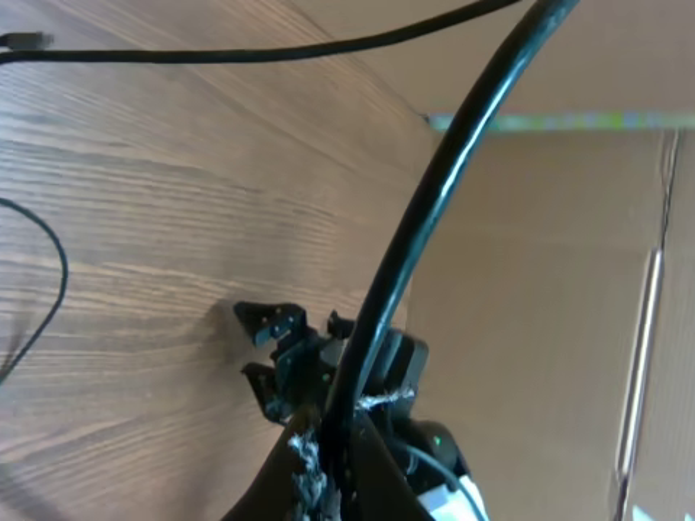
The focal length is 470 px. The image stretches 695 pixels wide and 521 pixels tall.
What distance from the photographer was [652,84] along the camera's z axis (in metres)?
0.726

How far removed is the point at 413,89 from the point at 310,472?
0.870 m

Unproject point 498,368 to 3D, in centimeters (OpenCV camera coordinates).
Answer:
(30.7, 21.9, 95.9)

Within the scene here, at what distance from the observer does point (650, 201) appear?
0.855 meters

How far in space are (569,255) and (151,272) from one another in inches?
29.97

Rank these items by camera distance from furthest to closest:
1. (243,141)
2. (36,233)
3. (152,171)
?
(243,141)
(152,171)
(36,233)

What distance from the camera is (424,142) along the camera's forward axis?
3.348ft

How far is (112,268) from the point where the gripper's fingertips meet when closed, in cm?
43.7

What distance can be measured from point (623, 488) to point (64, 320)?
36.30 inches

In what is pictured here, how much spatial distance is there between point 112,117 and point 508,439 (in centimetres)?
88.6

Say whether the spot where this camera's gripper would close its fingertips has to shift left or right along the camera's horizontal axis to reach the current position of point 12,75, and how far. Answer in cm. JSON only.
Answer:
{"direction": "left", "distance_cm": 27.0}

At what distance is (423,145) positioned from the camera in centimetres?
101.6

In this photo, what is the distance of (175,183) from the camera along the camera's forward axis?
514 millimetres

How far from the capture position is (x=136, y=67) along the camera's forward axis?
0.461 m

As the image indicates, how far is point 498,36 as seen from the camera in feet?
2.155

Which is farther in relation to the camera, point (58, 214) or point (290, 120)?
point (290, 120)

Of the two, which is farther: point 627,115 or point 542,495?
point 542,495

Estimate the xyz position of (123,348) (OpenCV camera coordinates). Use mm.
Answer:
(-234, 91, 485)

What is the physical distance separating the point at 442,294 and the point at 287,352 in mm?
585

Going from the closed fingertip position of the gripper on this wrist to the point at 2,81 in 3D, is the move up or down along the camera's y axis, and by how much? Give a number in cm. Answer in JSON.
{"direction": "up", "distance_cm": 17.8}

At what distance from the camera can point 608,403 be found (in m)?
0.860

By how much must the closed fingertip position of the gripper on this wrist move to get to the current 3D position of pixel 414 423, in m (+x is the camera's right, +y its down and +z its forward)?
(0.069, 0.127, 0.369)

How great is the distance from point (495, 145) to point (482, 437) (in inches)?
24.00

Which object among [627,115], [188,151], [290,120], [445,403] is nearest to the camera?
[188,151]

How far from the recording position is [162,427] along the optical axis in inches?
21.10

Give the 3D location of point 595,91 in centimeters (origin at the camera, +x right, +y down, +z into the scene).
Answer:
(40.8, -27.8, 77.7)

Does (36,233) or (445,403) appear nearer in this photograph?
(36,233)
